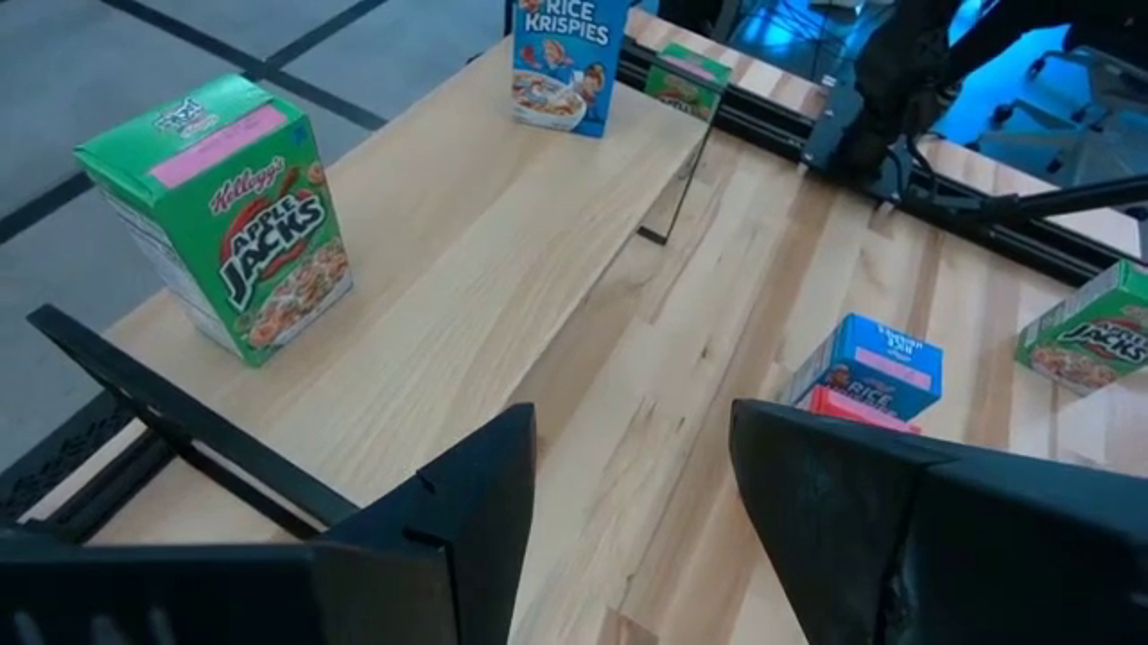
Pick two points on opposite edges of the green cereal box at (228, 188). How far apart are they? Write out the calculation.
Physical size ≈ 12.3 cm
Edges: (168, 103), (317, 314)
Size in the image = √((317 − 168)² + (314 − 103)²) = 258 px
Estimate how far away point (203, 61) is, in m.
1.898
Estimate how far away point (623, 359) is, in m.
0.523
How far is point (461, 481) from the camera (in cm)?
7.2
